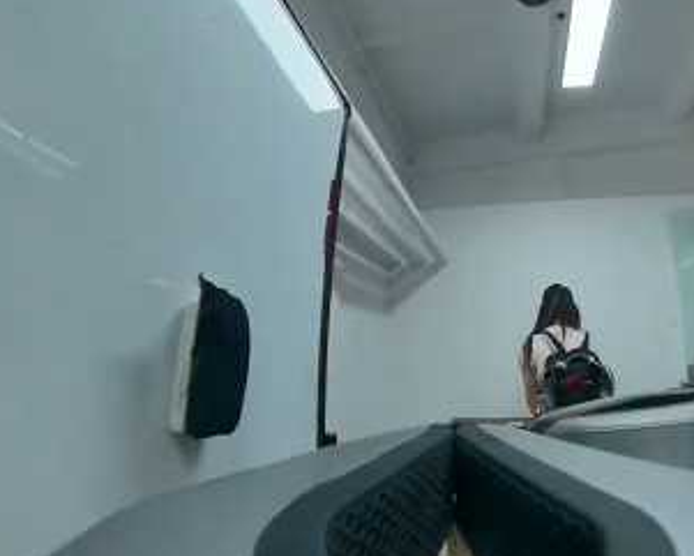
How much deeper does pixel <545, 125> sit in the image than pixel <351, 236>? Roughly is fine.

approx. 0.4 meters

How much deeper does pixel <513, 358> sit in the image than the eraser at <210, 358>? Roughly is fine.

approx. 2.1 meters

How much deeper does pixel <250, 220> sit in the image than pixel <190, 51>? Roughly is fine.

approx. 0.1 meters

